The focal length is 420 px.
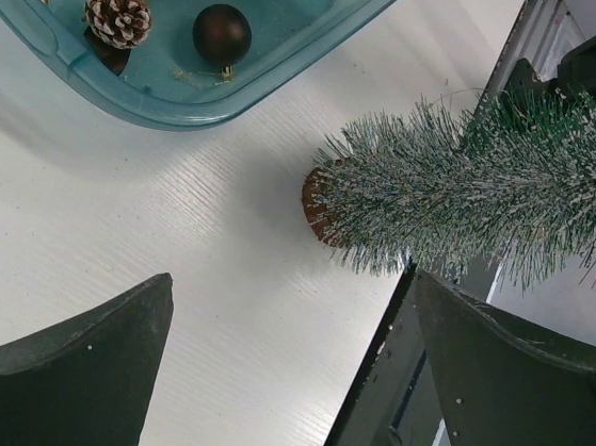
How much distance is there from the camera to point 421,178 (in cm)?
27.8

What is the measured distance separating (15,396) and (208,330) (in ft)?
0.895

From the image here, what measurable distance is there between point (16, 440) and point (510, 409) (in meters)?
0.091

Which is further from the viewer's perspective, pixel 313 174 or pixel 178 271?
pixel 313 174

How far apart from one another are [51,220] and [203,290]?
4.69 inches

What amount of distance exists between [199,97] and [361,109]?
0.182 meters

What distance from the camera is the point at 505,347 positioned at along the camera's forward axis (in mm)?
85

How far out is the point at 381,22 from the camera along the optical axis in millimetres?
486

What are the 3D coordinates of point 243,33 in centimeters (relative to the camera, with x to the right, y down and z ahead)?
(-4.4, -15.3, 33.9)

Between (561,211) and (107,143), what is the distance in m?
0.302

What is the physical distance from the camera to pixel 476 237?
257mm

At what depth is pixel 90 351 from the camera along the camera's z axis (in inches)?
3.53

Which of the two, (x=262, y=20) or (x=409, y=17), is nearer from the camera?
(x=262, y=20)

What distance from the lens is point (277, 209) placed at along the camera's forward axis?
381 mm

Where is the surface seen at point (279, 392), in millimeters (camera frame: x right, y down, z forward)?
(-16, 147, 358)

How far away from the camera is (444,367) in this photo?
12.0cm

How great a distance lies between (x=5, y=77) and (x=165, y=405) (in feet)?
0.843

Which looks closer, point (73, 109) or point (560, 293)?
point (73, 109)

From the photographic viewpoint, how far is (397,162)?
29.0 cm

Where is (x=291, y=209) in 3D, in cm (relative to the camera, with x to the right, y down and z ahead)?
(-0.6, -1.3, 38.8)

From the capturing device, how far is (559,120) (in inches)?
8.73

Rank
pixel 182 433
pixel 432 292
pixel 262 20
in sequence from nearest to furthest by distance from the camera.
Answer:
pixel 432 292 → pixel 182 433 → pixel 262 20

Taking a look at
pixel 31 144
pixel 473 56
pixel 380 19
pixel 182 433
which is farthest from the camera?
pixel 473 56
